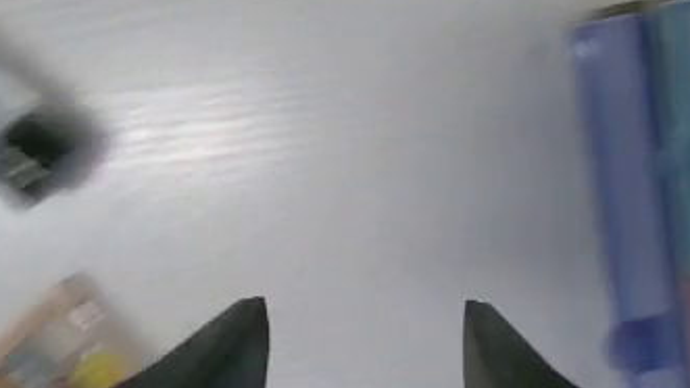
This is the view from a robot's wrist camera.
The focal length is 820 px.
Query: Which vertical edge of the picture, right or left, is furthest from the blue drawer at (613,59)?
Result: left
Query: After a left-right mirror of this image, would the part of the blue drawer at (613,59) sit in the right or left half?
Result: left
